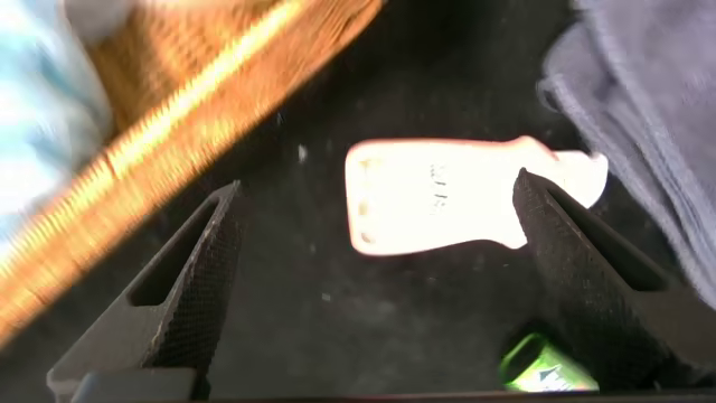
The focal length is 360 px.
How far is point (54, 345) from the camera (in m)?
0.23
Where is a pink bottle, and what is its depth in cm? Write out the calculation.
Position in the image: (435, 196)
Opposite edges: (476, 141), (477, 239)
Size in the image = sqrt((477 - 476)**2 + (239 - 141)**2) = 98 px
True size ~ 4.5 cm
Distance from the camera = focal length * true size / size in the image = 360 * 4.5 / 98 = 16.5 cm
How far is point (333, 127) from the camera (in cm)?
18.9
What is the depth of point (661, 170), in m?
0.14
